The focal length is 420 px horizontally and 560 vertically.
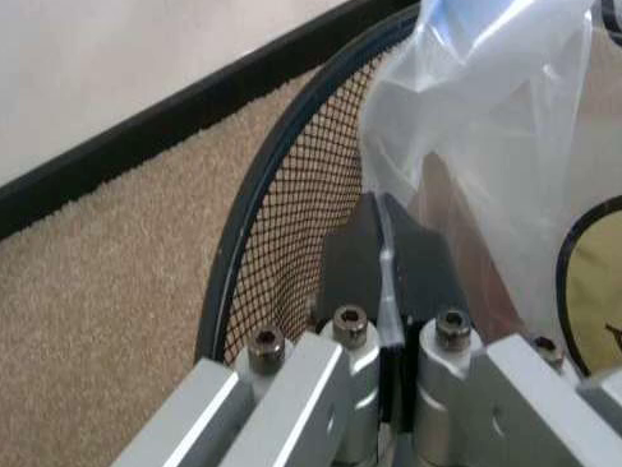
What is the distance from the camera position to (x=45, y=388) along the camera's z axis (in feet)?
1.409

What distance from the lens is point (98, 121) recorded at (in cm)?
45.3

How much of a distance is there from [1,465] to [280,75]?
0.404 m

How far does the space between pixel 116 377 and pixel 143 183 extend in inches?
6.50

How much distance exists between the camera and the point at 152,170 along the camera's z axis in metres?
0.497

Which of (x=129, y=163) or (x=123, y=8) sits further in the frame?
(x=129, y=163)

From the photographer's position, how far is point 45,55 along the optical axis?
15.20 inches

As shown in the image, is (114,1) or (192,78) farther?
(192,78)

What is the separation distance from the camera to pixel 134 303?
1.466ft

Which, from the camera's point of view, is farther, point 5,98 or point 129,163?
point 129,163

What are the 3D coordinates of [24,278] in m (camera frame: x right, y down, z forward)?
(-0.310, 0.037, 0.473)

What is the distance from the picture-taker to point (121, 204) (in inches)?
19.19

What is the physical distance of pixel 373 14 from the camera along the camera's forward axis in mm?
497

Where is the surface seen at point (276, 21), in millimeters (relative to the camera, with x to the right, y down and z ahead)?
(-38, -179, 463)

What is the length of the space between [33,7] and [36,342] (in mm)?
248

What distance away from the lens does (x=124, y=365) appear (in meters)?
0.425

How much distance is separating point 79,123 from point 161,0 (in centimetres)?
13.5

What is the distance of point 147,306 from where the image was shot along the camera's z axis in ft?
1.454

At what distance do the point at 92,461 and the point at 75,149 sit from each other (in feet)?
0.785

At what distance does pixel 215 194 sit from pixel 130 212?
0.317 ft

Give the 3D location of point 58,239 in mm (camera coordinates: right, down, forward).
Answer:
(-282, 4, 484)
